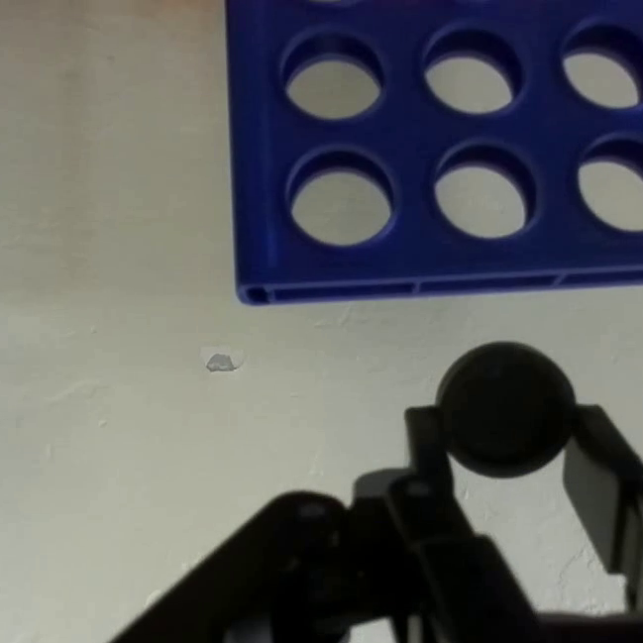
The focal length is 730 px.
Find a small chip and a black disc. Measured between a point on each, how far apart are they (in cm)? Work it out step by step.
Small chip: at (221, 363), depth: about 34.8 cm
Black disc: at (506, 409), depth: about 15.6 cm
Difference across the image: about 10.3 cm
Depth difference = 34.8 - 15.6 = 19.2 cm
Total distance = sqrt(difference across the image^2 + depth difference^2) = sqrt(10.3^2 + 19.2^2) = 21.8 cm
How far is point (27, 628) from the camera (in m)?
0.314
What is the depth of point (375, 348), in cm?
35.9
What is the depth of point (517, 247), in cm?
17.1
